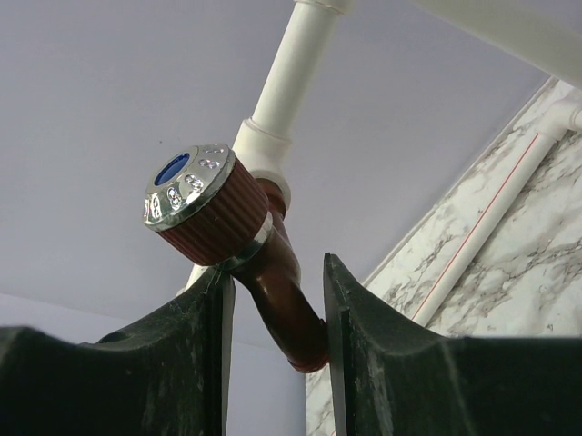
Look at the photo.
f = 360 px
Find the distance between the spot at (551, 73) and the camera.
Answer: 23.1 cm
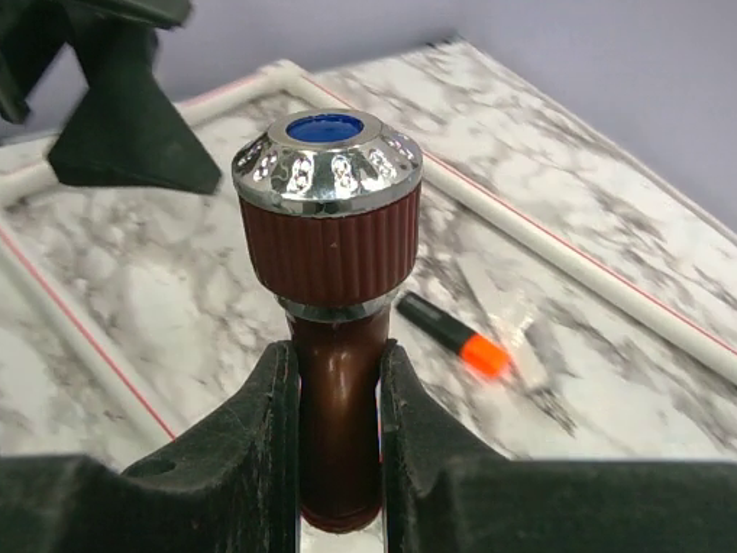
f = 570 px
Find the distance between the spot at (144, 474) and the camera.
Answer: 6.9 cm
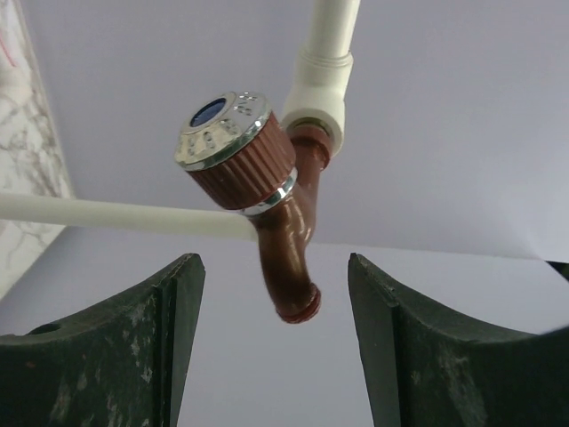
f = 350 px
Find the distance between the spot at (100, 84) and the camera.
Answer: 52.8 cm
